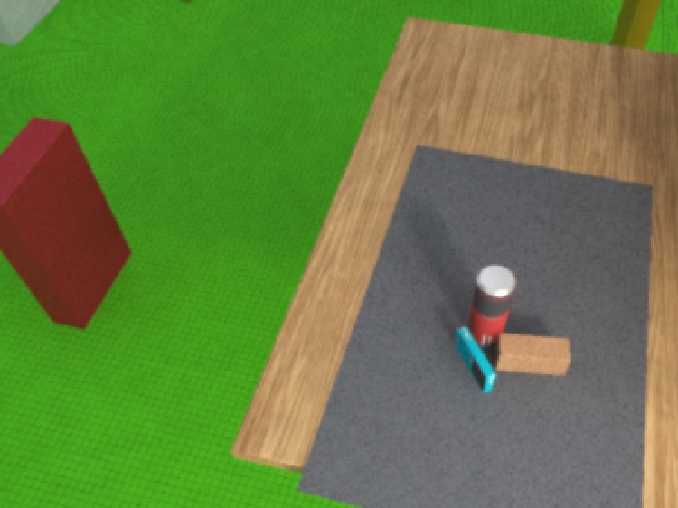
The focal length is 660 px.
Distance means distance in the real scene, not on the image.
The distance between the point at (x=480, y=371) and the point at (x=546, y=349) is 10 centimetres.
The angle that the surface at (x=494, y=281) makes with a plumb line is 88 deg.
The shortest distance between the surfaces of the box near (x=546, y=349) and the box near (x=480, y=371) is 2 centimetres.
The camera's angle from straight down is 40 deg.
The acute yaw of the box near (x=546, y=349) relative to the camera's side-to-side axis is 8 deg.
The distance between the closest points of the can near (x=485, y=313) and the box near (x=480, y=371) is 1 centimetre.
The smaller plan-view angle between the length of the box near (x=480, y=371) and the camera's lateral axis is 69 deg.
